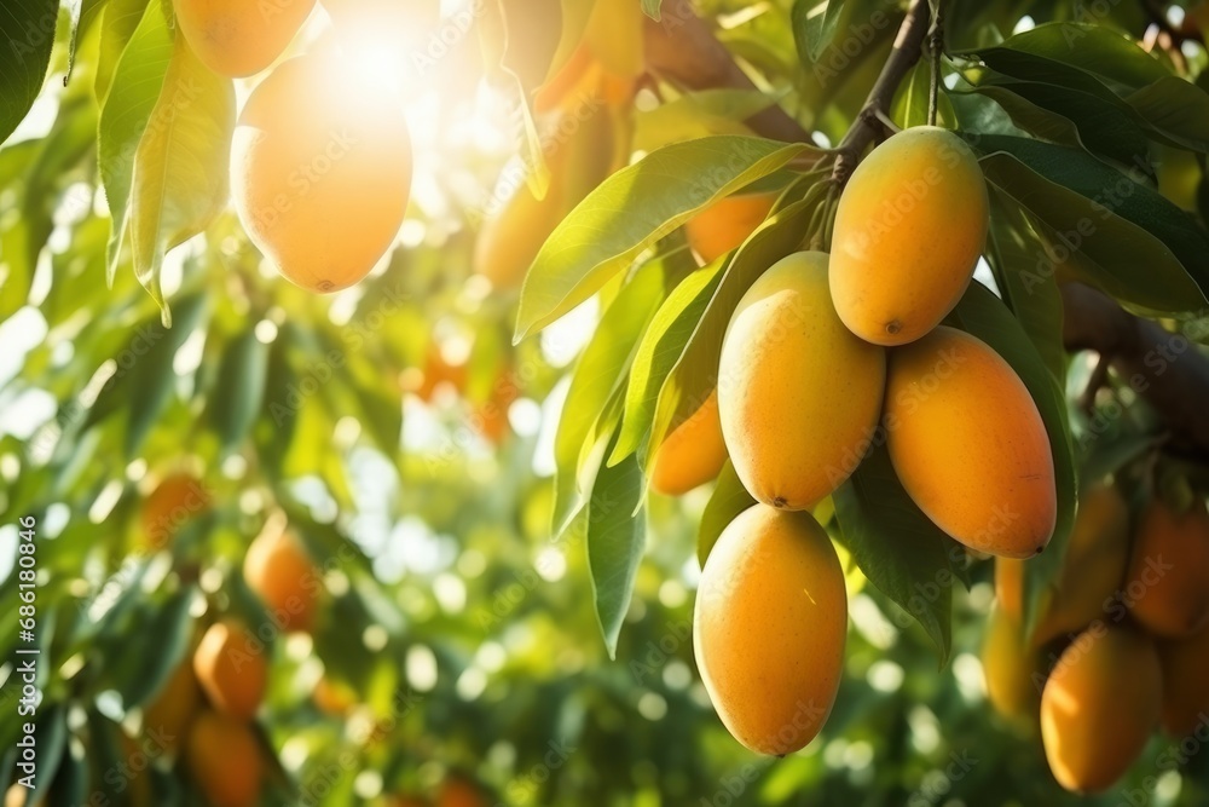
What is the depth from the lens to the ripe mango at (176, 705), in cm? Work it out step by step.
Edge pixels: (191, 663), (156, 746)
True span across the view: about 6.3 cm
Span in pixels = sqrt((191 - 156)^2 + (746 - 663)^2) = 90 px
Focal length: about 2990 px
Depth = focal length * true span / span in pixels = 2990 * 6.3 / 90 = 209.3 cm
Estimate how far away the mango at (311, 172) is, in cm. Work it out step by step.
Edge pixels: (321, 54), (321, 292)
True span across the view: about 10.1 cm
Span in pixels = 292 - 54 = 238 px
Depth = focal length * true span / span in pixels = 2990 * 10.1 / 238 = 126.9 cm
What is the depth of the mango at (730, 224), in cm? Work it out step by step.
Edge pixels: (690, 246), (777, 193)
True span across the view: about 4.9 cm
Span in pixels = sqrt((777 - 690)^2 + (246 - 193)^2) = 102 px
Depth = focal length * true span / span in pixels = 2990 * 4.9 / 102 = 143.6 cm
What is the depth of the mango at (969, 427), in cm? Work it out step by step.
Edge pixels: (918, 339), (1027, 558)
True span across the view: about 10.1 cm
Span in pixels = sqrt((1027 - 918)^2 + (558 - 339)^2) = 245 px
Depth = focal length * true span / span in pixels = 2990 * 10.1 / 245 = 123.3 cm
